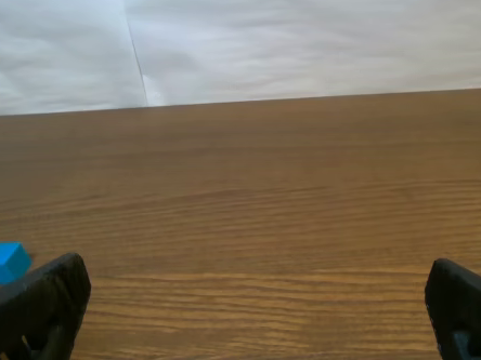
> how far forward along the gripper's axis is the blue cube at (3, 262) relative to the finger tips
The blue cube at (3, 262) is 12.9 centimetres ahead.
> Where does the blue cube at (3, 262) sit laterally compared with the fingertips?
23.2 centimetres to the left.
